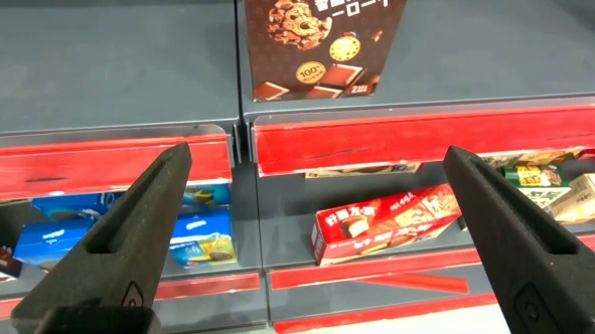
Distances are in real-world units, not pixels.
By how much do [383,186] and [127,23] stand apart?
0.53m

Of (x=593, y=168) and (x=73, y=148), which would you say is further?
(x=593, y=168)

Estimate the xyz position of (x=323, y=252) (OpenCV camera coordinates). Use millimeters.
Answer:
(43, 138, 531)

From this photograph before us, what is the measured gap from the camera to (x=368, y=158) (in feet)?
0.86

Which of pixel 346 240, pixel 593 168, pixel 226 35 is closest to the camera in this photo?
pixel 226 35

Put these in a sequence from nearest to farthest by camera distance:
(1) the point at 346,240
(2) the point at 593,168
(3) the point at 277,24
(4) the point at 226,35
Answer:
(3) the point at 277,24, (4) the point at 226,35, (1) the point at 346,240, (2) the point at 593,168

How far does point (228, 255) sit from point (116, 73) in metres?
0.37

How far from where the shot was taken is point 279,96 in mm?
243

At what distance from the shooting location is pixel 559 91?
265mm

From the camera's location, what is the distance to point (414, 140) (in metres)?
0.26

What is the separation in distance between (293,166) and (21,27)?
25.7 centimetres

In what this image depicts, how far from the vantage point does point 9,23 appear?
0.27m

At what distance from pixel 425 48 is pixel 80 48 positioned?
28.9 centimetres

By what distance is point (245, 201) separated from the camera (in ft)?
2.12

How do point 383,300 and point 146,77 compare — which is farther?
point 383,300

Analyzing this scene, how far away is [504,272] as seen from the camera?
89mm

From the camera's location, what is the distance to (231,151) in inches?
9.58

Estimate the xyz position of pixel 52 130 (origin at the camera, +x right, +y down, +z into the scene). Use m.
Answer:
(-0.165, -0.025, 0.219)

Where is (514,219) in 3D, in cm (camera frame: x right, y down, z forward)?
(5.8, 1.4, 8.7)

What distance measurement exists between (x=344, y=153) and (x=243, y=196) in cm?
42.4

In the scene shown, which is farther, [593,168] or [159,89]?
[593,168]

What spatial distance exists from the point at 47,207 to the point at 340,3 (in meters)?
0.54

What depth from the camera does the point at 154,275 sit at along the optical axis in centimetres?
9.2
